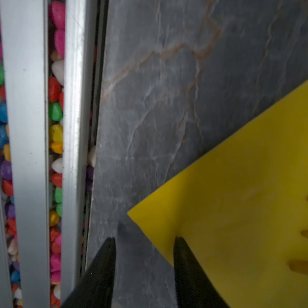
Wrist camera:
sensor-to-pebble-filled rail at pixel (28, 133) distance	8.8 cm
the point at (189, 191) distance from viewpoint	9.4 cm
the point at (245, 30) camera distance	7.2 cm
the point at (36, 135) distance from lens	8.8 cm
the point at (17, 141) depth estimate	8.9 cm
